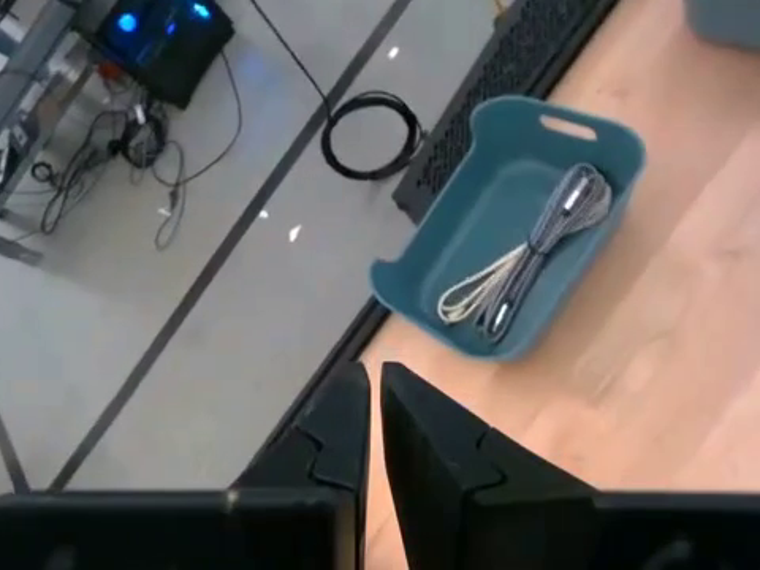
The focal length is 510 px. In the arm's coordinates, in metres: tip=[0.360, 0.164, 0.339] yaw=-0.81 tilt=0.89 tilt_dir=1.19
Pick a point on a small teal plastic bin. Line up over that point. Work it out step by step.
Small teal plastic bin: pixel (483, 214)
Where the gripper would land: (544, 485)
Offset right in the picture ≈ -0.012 m
Offset up in the picture ≈ 0.239 m
Picture right, in the arm's axes = (cos(yaw), sin(yaw)) = (cos(-0.81), sin(-0.81)) = (0.689, -0.724)
Picture up, in the arm's axes = (-sin(yaw), cos(yaw)) = (0.724, 0.689)
Move = offset right × picture right + offset up × picture up = -0.012 × (0.689, -0.724) + 0.239 × (0.724, 0.689) = (0.165, 0.173) m
Target = tip + move = (0.360, 0.164) + (0.165, 0.173) = (0.525, 0.337) m
Length of the move = √(0.165² + 0.173²) = 0.239 m
Lined up before moving (within 0.02 m)? 0.239 ≥ 0.02, so no
